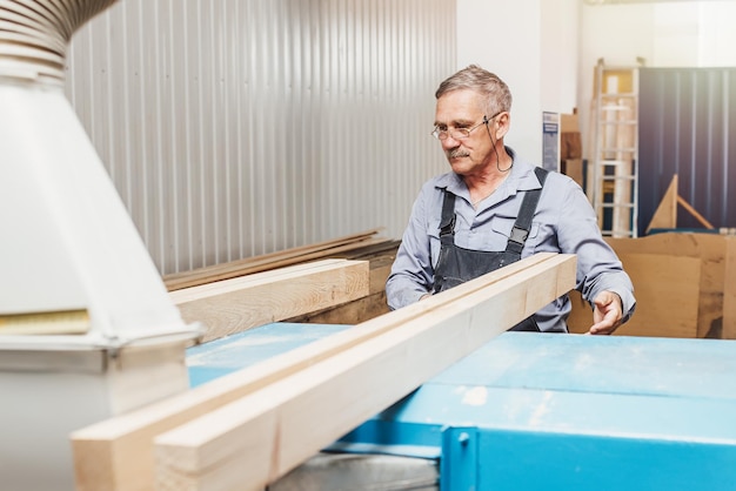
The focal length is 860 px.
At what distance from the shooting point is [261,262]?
4.20 m

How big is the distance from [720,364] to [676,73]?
36.0ft

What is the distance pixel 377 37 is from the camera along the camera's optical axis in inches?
239

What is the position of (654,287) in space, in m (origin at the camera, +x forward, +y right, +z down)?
(5.61, 1.87, 0.27)

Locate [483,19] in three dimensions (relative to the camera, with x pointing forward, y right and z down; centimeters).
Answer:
(535, 72, -141)

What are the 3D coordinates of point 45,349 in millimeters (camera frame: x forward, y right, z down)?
(1035, -388, 125)

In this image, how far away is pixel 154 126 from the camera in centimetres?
371

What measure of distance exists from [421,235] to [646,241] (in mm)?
2719

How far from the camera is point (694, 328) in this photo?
553cm

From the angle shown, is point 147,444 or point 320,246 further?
point 320,246

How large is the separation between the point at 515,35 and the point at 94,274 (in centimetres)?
460

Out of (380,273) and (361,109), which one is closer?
(380,273)

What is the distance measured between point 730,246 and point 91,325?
5.20 m

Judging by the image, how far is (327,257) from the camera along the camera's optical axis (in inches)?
193

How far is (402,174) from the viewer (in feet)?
21.5

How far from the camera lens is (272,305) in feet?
7.37

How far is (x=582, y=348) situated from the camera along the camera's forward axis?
1857 millimetres

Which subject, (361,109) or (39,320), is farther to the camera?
(361,109)

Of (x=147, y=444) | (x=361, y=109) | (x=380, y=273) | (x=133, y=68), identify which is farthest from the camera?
(x=361, y=109)

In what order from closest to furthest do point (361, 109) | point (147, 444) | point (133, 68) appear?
point (147, 444) → point (133, 68) → point (361, 109)

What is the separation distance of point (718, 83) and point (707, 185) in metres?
1.40

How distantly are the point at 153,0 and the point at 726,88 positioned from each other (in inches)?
388

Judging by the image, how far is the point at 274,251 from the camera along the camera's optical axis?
15.2 feet
